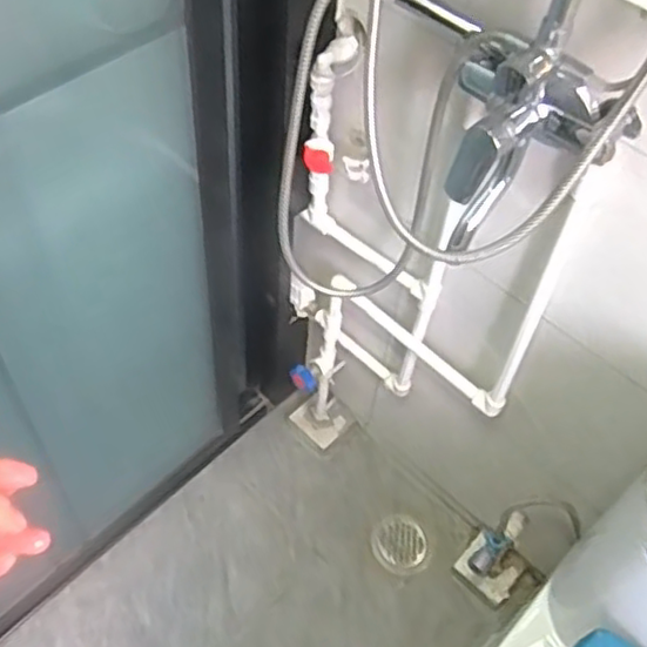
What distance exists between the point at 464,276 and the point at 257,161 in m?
0.360

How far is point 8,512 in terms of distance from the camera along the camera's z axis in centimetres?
48.4

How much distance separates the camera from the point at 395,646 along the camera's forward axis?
1.407 metres

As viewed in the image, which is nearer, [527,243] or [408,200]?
[527,243]

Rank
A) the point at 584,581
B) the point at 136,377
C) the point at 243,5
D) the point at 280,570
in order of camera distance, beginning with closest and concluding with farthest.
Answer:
the point at 243,5
the point at 584,581
the point at 136,377
the point at 280,570

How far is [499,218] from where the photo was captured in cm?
99.4

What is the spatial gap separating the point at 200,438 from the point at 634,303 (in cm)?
89.4

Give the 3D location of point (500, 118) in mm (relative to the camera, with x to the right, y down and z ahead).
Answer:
(174, -202, 737)

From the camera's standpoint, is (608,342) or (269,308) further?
(269,308)

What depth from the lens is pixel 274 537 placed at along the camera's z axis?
143.4 cm

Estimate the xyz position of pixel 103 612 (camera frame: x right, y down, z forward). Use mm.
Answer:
(-391, 513, 1399)

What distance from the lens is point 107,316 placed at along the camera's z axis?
1168mm

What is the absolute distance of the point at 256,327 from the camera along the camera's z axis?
142.9cm

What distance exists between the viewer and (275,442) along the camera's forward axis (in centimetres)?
157.9

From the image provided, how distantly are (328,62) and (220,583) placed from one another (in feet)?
3.071

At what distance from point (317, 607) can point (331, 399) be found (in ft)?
1.325

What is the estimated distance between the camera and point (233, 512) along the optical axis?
1.475m

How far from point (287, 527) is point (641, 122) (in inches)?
38.44

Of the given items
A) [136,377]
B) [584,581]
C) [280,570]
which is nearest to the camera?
[584,581]

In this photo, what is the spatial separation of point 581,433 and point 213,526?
69.3 cm

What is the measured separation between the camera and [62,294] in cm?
107.0

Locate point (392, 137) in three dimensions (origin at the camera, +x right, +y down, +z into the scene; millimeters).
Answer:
(93, -249, 1010)

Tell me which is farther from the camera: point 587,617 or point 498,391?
point 498,391
